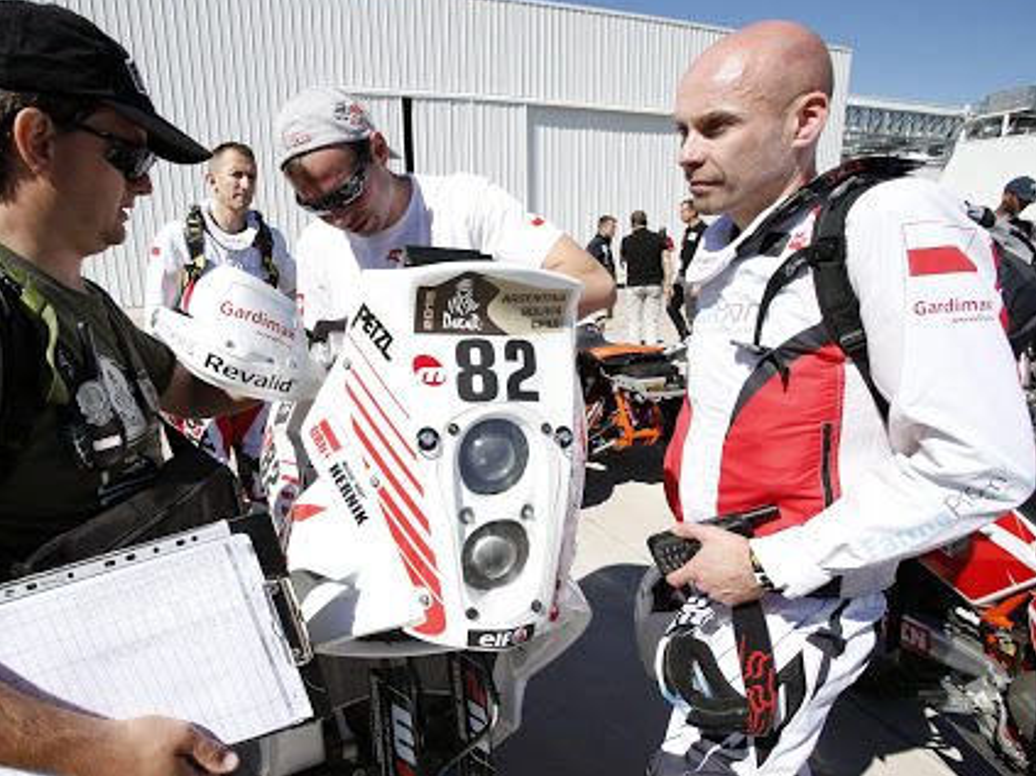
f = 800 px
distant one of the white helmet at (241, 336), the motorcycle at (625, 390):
motorcycle
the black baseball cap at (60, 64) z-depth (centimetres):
89.2
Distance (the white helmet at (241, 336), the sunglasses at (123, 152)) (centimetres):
26.4
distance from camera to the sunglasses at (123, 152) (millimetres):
969
